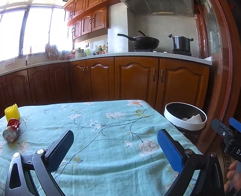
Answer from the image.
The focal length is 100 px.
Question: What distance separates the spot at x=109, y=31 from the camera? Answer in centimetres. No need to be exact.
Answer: 126 centimetres.

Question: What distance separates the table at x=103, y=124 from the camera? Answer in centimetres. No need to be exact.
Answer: 33 centimetres.

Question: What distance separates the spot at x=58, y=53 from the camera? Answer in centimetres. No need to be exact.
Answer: 155 centimetres.

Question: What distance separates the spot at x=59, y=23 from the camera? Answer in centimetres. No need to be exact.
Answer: 155 centimetres.

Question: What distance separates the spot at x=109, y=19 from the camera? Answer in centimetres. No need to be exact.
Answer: 119 centimetres.

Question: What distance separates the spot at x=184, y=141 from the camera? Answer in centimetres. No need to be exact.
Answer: 23 centimetres.

